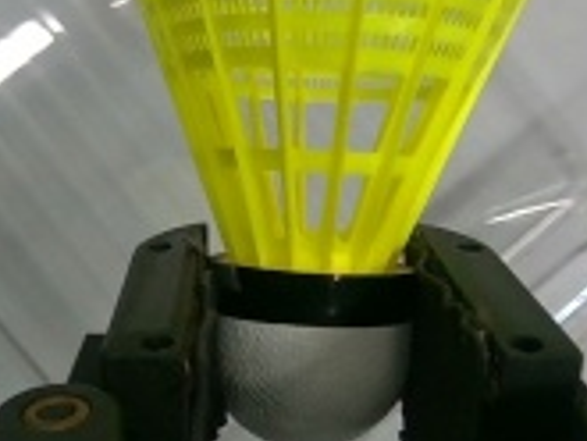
I'm trying to figure out how much farther back point (524, 186) is than the yellow shuttlecock at (350, 55). Any idea? Measure in cm. Number only.
Answer: 15.3
Which has the larger depth value, point (517, 80) or point (311, 69)?
Answer: point (517, 80)
If I'm looking through this camera, how far away is point (122, 80)? Measure in cm. Number only.
Answer: 22.0
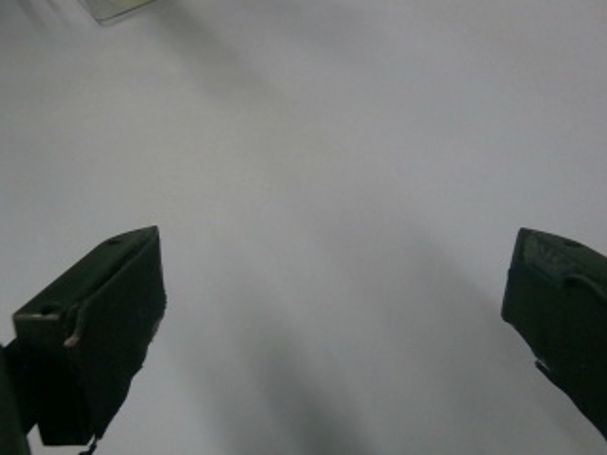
I'm trying to figure out how much farther back point (40, 169) is than point (293, 436). Any idea? Measure in cm. Number only.
Answer: 8.1
Which has the larger depth value, point (552, 249) or point (270, 304)?
Answer: point (270, 304)
If I'm looking through this camera, how far away is point (16, 363)? Measure in cm. Number only.
Answer: 6.1
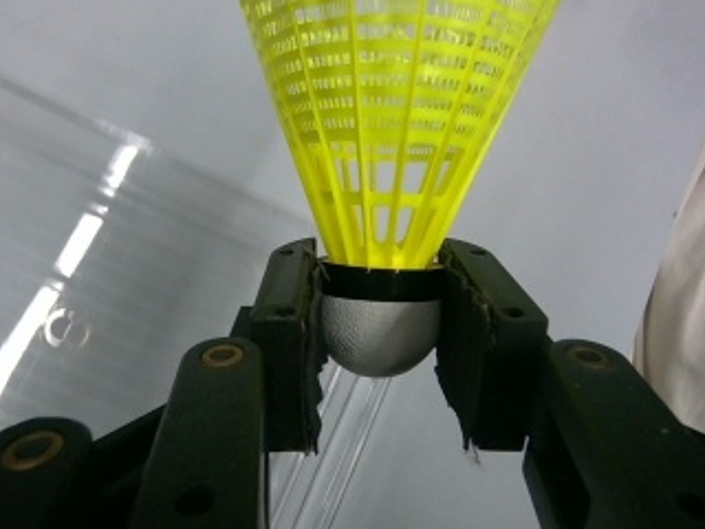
I'm trying to figure out how much farther back point (521, 477) is than point (516, 402). Any idea? Measure in cm. Number only.
Answer: 18.5
Which has the larger depth value, point (609, 100) or the yellow shuttlecock at (402, 122)?
Answer: point (609, 100)
If I'm looking through this camera, how far away is point (505, 76)? Measure in cm. Number only.
Answer: 8.4
